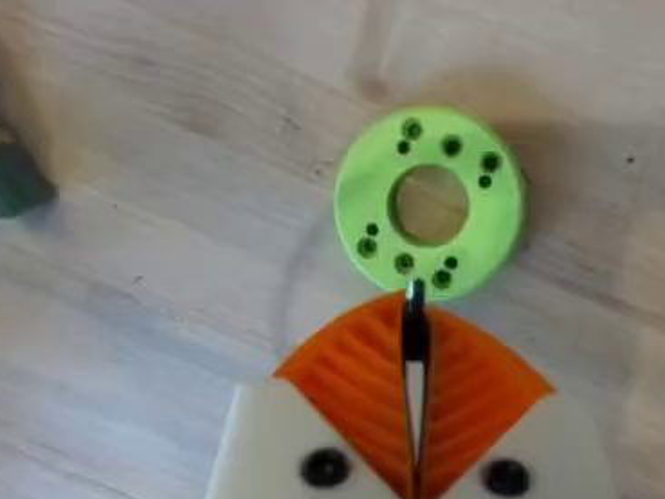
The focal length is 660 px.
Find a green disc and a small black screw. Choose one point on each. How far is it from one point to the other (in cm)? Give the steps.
Green disc: pixel (424, 136), depth ≈ 29.7 cm
Small black screw: pixel (325, 469), depth ≈ 12.1 cm
Difference in the image plane ≈ 11.2 cm
Depth difference = 29.7 - 12.1 = 17.6 cm
Distance = √(difference in the image plane² + depth difference²) = √(11.2² + 17.6²) = 20.9 cm
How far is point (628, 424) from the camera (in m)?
0.34
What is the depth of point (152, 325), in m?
0.35
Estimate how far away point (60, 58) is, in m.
0.33
